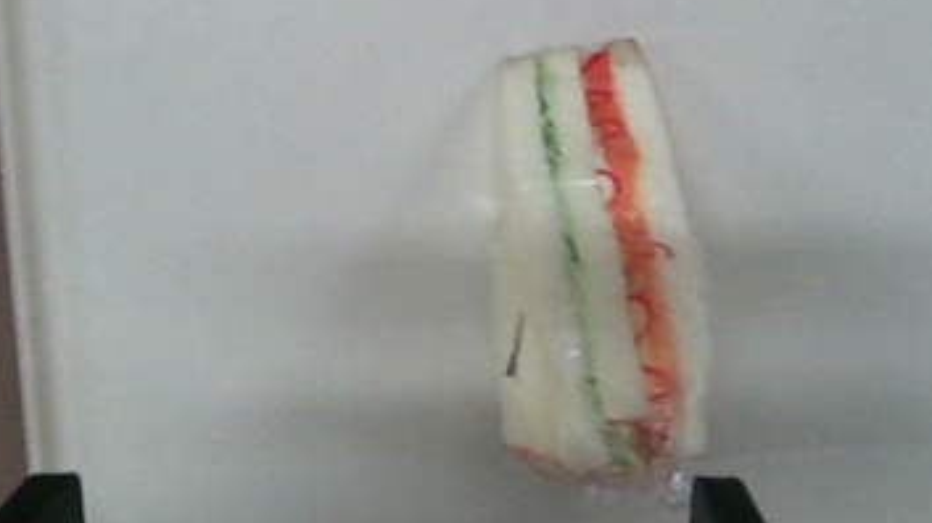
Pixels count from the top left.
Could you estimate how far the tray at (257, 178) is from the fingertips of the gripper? The fingertips are 8in from the tray at (257, 178).
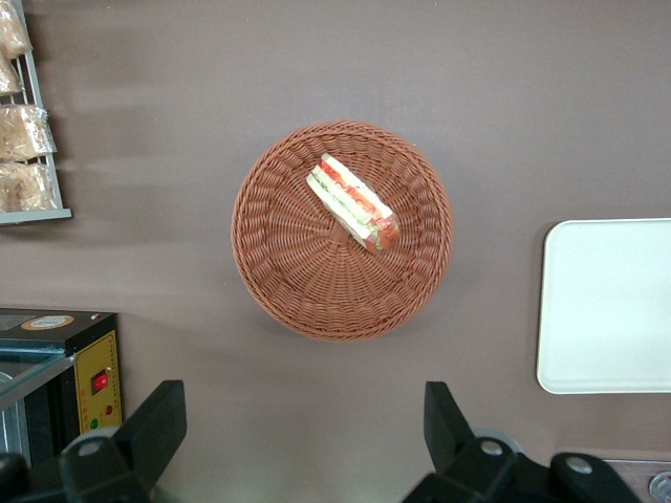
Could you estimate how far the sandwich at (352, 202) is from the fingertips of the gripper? The fingertips are 13in from the sandwich at (352, 202).
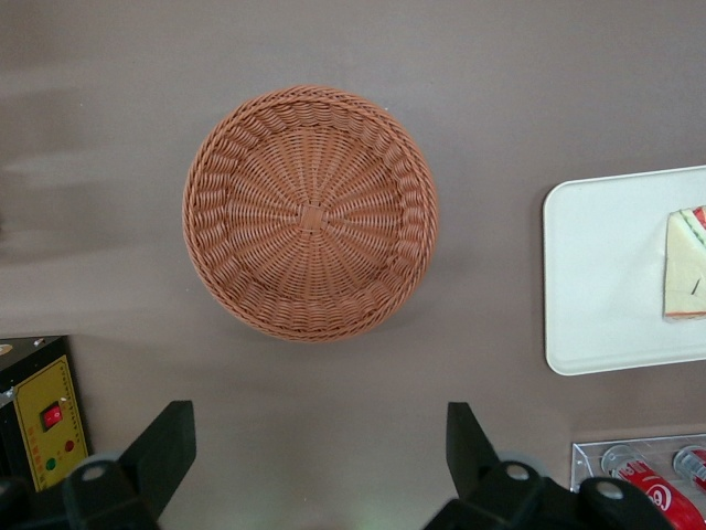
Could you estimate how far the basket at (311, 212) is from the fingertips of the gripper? The fingertips are 15in from the basket at (311, 212).
